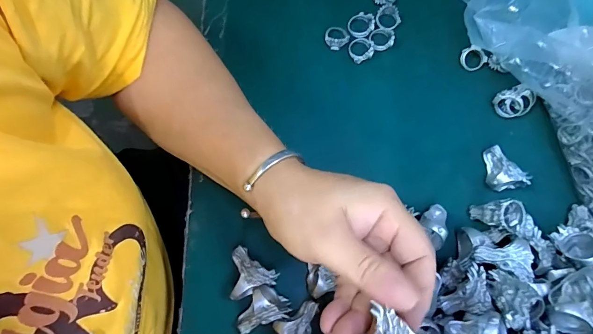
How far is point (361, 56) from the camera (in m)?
0.329
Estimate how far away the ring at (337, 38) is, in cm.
33.5
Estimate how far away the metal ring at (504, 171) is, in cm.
30.0
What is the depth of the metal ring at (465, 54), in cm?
33.0
